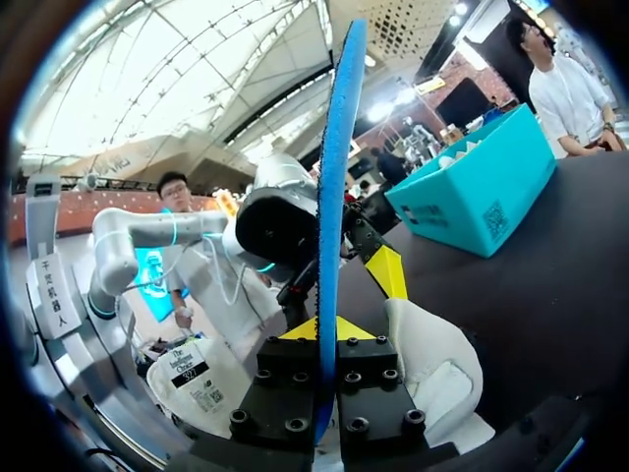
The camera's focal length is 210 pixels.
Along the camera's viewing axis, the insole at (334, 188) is 0.060 m out.
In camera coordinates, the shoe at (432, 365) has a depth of 0.076 m.
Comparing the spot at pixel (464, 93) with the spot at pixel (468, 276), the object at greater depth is the spot at pixel (464, 93).
